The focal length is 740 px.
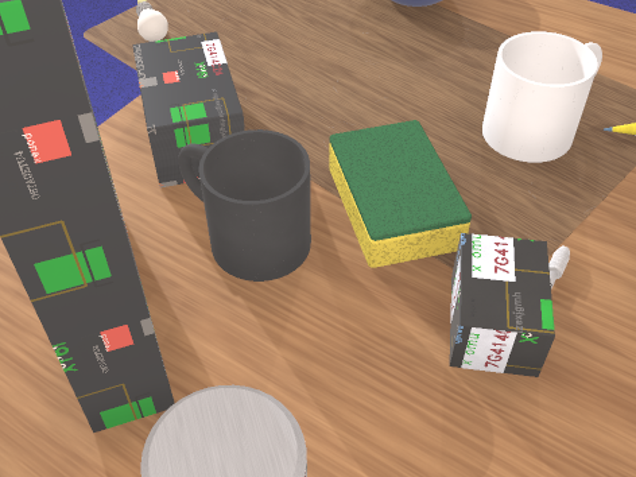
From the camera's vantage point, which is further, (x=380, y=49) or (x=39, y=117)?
(x=380, y=49)

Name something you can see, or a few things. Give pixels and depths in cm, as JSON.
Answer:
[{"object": "box", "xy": [34, 152], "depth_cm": 29.3}]

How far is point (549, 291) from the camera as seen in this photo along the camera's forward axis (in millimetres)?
464

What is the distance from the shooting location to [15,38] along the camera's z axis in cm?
25.8

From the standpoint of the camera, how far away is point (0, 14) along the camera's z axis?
25.0 cm

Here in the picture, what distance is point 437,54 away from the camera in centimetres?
72.3

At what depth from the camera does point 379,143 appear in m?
0.578

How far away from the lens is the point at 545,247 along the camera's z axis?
490mm

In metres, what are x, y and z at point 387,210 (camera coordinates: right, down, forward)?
(0.049, -0.020, 0.528)

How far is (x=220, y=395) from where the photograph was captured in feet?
1.121

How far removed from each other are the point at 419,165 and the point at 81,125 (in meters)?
0.319

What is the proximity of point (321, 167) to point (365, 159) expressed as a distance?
0.191 feet

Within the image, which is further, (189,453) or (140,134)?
(140,134)

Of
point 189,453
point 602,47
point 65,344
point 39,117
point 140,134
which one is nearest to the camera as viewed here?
point 39,117

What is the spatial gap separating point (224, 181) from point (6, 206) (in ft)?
0.802

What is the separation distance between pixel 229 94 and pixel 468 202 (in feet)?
0.676

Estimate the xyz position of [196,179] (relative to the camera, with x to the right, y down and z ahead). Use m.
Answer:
(-0.093, -0.045, 0.557)

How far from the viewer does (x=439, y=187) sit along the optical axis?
0.544 m
